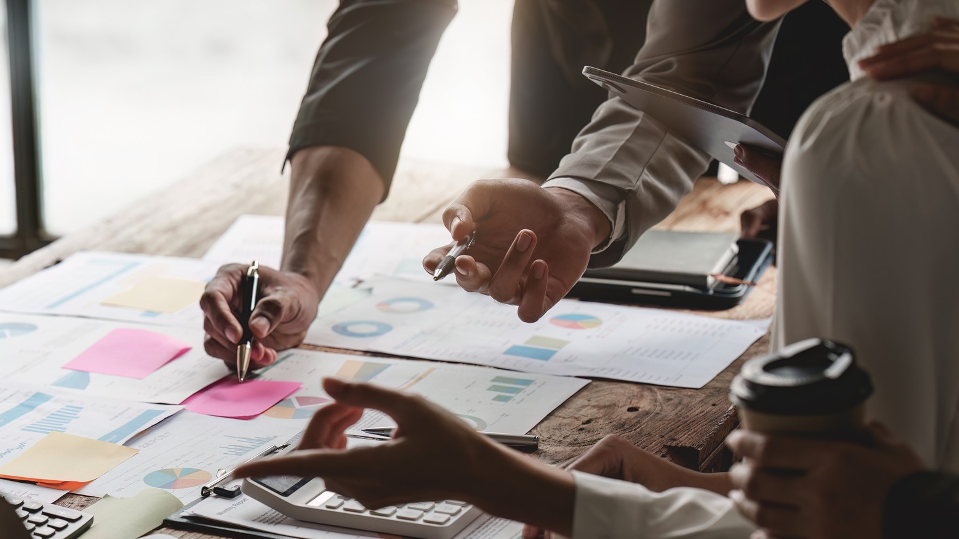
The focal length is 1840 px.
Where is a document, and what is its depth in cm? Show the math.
Position in the image: (540, 341)
Edge pixels: (321, 319), (759, 337)
Size in the image = √((759 − 321)² + (337 − 319)²) = 438 px
Physical size ≈ 33.4 cm
Depth = focal length × physical size / size in the image = 1840 × 33.4 / 438 = 140.3 cm
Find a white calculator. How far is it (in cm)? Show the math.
Position in the image: (354, 513)
Edge pixels: (240, 488), (476, 518)
Size in the image = √((476 − 240)² + (518 − 488)²) = 238 px
Physical size ≈ 13.5 cm
Depth = focal length × physical size / size in the image = 1840 × 13.5 / 238 = 104.4 cm
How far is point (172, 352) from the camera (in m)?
1.363
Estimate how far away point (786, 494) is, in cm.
85.0
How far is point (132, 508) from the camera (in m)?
1.063
